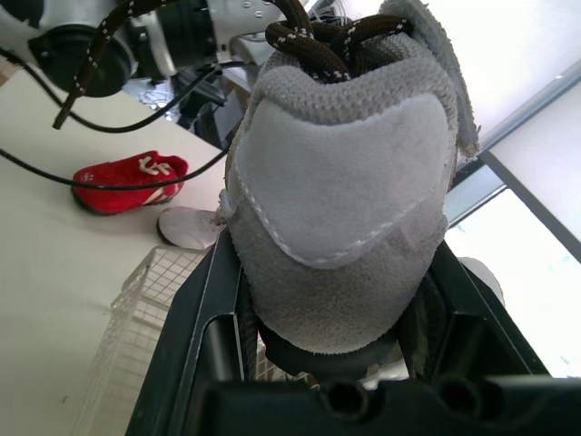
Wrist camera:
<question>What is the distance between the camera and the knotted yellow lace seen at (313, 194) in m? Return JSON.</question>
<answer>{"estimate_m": null}</answer>
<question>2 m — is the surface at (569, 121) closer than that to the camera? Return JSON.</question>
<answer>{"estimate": true}</answer>
